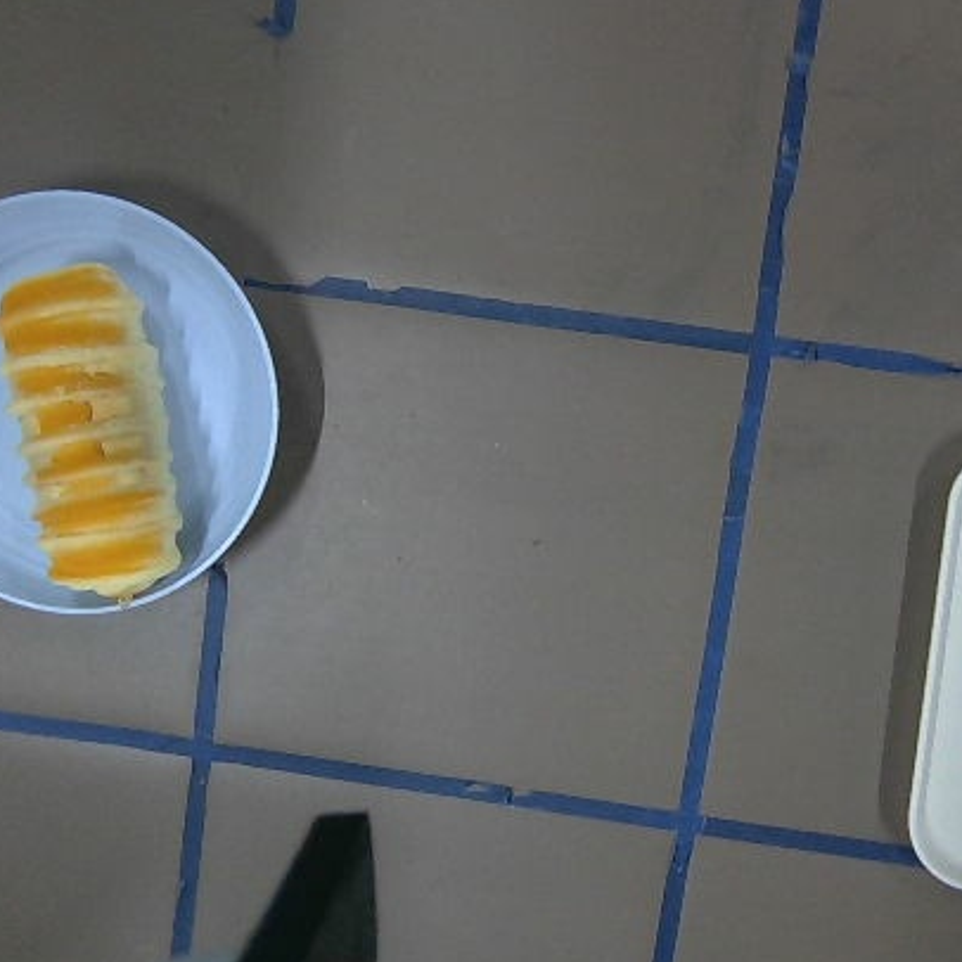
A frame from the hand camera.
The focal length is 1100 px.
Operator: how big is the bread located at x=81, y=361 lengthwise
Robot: Best guess, 15.3 centimeters.
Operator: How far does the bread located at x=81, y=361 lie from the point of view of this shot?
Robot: I'd estimate 49.5 centimeters.
